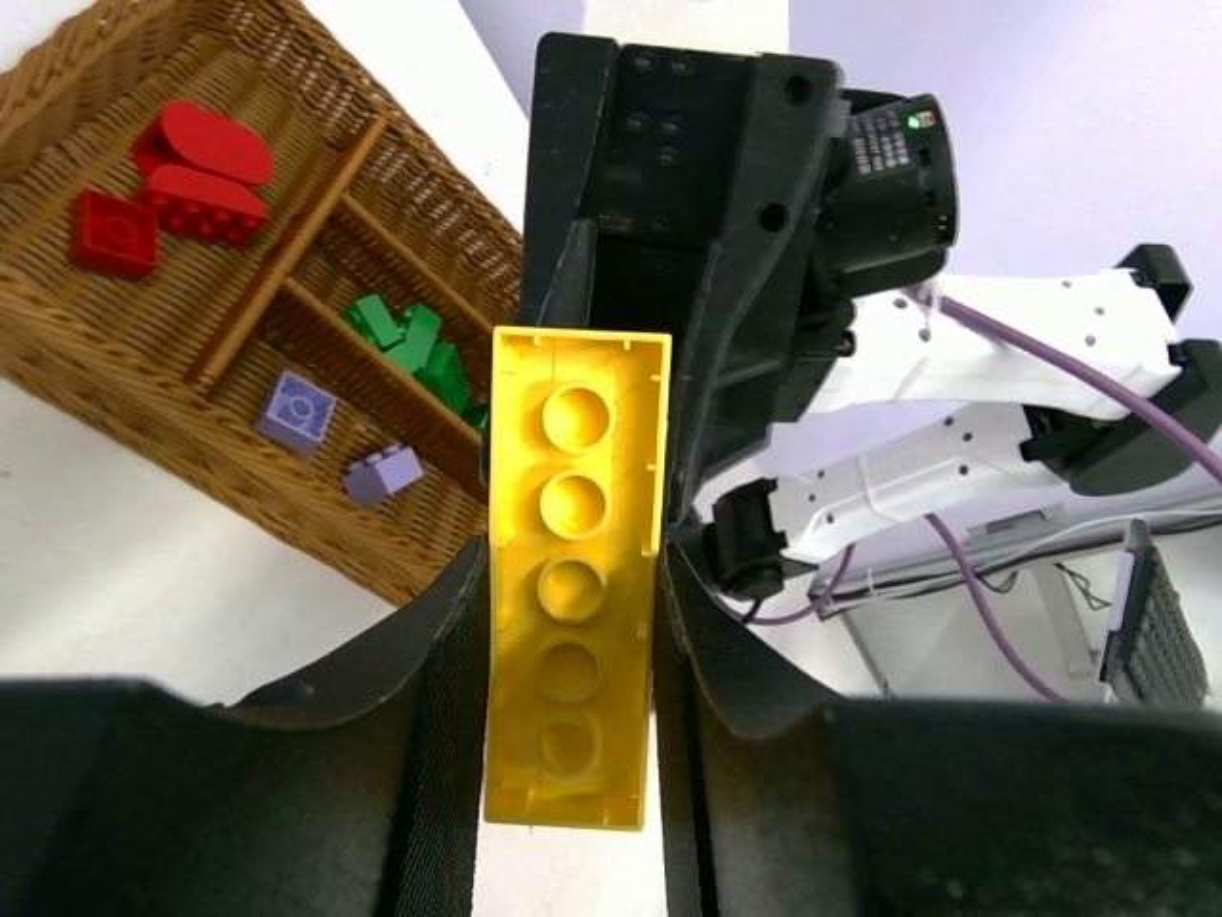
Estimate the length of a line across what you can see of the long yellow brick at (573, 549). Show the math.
Physical size: about 9.3 cm
Edge pixels: (563, 826), (582, 331)
Apparent size = sqrt((582 - 563)^2 + (826 - 331)^2) = 495 px
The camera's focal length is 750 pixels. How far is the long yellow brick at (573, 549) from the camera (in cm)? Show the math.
Depth = focal length * physical size / apparent size = 750 * 9.3 / 495 = 14.1 cm
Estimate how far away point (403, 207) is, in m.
0.551
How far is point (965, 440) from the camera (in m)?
0.484
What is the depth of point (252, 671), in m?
0.371
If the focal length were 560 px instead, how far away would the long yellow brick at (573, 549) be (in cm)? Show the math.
Depth = focal length * physical size / apparent size = 560 * 9.3 / 495 = 10.5 cm
